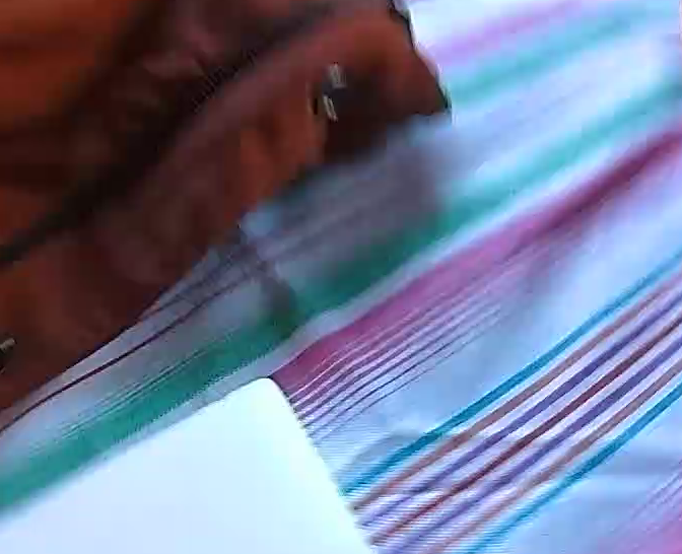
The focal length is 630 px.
(1) Distance of the surface at (81, 131) from the lens, in m?
Solution: 0.171 m.
(2) Looking at this photo, what's the depth of the surface at (174, 299), in m?
Solution: I'd estimate 0.177 m.
(3) How far into the scene is the surface at (407, 151), counting from the camera, in m?
Solution: Approximately 0.199 m.
(4) Does the surface at (403, 200) fall at a range of less than 0.14 m from the camera? Return a boolean.
Solution: false
(5) Camera-to-surface at (104, 163) range, in m?
Solution: I'd estimate 0.170 m.
